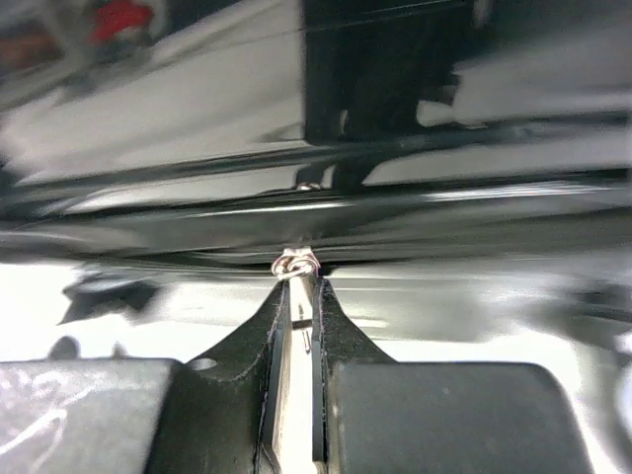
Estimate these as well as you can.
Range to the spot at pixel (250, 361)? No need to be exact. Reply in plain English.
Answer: Maybe 0.08 m.
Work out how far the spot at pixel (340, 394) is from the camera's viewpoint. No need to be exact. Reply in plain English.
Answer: Looks like 0.04 m.
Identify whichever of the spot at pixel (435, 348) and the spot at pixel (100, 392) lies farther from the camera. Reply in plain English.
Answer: Farther: the spot at pixel (435, 348)
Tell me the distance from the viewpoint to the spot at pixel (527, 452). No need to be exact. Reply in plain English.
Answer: It's about 0.03 m away.
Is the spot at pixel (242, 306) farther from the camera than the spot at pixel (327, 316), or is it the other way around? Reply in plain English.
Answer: The spot at pixel (242, 306), I'd say.
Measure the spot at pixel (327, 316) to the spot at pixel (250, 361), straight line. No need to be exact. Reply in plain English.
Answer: My estimate is 0.03 m.
